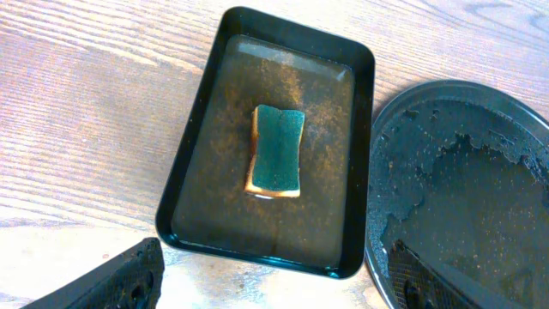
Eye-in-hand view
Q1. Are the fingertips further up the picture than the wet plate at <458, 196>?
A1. No.

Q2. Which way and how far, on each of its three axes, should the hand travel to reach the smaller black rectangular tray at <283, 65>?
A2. Should be 0.3 inches to the right, 0.8 inches up and 11.5 inches forward.

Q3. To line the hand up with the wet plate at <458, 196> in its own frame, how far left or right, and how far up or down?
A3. The alignment correction needed for the wet plate at <458, 196> in gripper coordinates is 8.8 inches to the right and 4.8 inches down.

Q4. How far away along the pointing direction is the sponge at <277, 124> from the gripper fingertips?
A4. About 7.9 inches, forward only.

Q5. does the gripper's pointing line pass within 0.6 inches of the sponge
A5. No.

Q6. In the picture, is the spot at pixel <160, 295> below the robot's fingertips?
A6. Yes.

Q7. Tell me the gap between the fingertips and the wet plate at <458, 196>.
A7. That's about 13.0 inches.

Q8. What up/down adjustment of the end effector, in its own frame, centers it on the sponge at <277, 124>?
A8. The up/down offset of the sponge at <277, 124> from the tool axis, in gripper coordinates, is 1.0 inches down.

